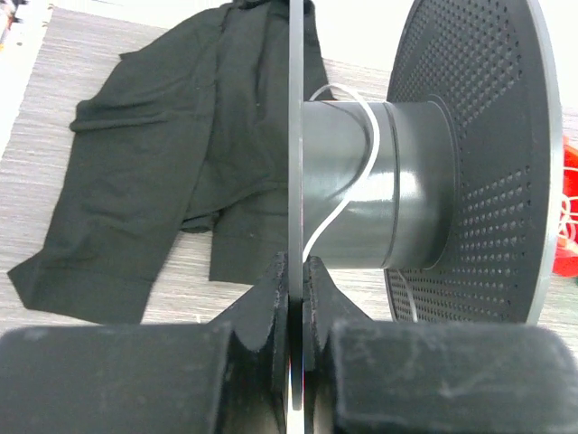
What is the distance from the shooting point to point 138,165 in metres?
0.448

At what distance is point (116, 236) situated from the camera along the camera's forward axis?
416 mm

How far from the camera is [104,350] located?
0.034m

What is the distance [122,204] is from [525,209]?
0.408m

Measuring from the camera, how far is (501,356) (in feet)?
0.105

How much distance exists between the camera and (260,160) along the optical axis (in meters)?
0.459

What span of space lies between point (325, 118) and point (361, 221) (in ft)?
0.144

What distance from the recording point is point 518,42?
108mm

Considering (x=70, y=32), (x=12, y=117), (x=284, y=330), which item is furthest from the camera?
(x=70, y=32)

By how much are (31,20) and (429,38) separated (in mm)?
558

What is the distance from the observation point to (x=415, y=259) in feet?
0.532

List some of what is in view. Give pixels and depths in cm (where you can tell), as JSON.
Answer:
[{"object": "cable", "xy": [373, 149]}, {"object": "grey spool core", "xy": [388, 199], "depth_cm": 15.2}, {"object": "black cloth", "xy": [153, 171], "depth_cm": 44.4}]

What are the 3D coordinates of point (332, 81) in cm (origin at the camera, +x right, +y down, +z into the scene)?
(6.1, -18.7, 54.0)

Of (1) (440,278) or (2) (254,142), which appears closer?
(1) (440,278)

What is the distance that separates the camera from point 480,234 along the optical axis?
0.418 ft

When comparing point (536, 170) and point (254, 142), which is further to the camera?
point (254, 142)

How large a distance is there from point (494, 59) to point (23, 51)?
0.573 meters

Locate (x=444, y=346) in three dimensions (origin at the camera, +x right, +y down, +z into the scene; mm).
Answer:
(13, 11, 33)
